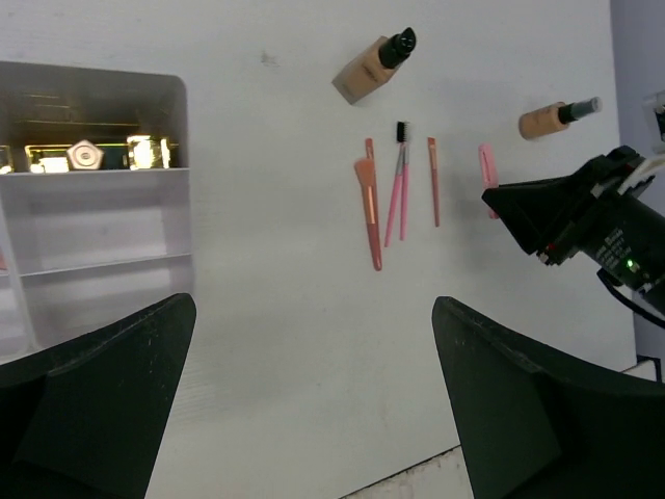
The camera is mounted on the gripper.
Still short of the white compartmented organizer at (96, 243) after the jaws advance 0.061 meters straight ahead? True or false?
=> true
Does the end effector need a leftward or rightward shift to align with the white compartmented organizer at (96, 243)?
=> For alignment with the white compartmented organizer at (96, 243), the direction of travel is left.
